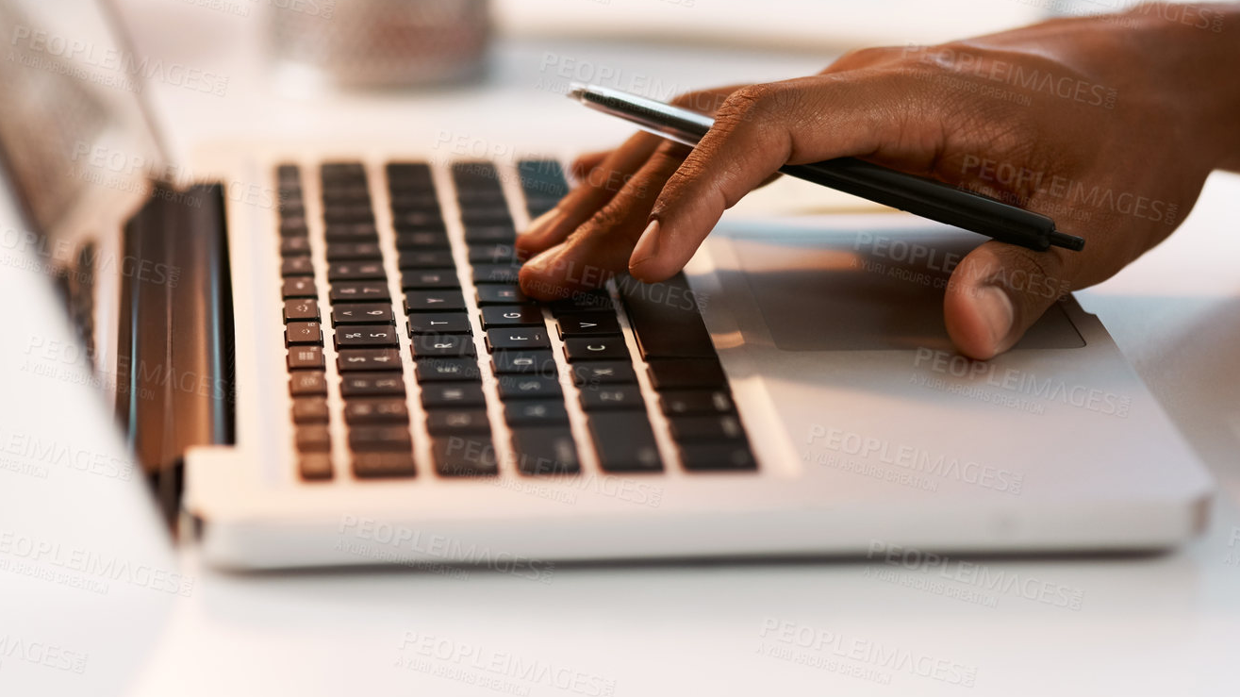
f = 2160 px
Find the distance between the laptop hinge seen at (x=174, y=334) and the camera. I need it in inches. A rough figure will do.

Roughly 21 inches from the viewpoint.

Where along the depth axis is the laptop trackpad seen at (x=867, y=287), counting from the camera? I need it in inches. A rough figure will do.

The camera is 22 inches from the laptop trackpad seen at (x=867, y=287).

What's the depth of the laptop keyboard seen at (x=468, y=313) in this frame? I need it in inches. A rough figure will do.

Maybe 21 inches.

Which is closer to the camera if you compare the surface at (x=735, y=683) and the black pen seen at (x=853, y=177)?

Pretty sure it's the surface at (x=735, y=683).

